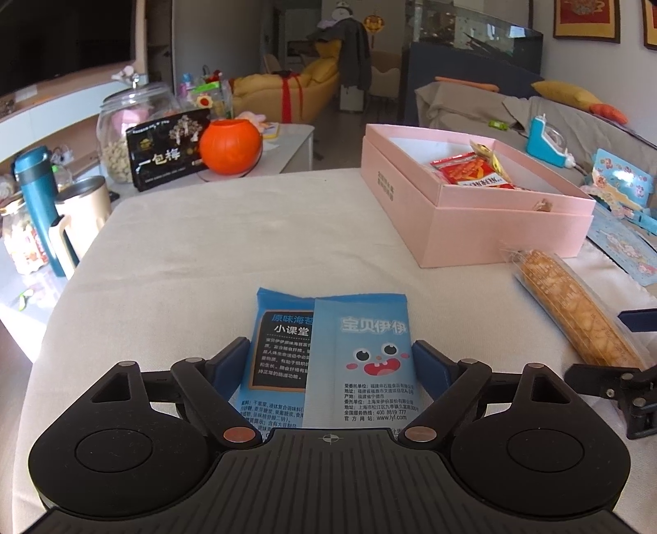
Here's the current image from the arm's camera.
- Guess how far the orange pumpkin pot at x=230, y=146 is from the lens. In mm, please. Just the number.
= 619
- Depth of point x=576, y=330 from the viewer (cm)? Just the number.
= 15.0
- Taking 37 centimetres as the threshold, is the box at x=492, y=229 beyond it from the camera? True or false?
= False.
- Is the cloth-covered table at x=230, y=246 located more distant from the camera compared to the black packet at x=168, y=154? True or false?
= False.
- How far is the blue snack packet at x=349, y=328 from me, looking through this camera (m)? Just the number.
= 0.143
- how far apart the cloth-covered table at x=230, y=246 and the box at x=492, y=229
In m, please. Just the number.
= 0.204
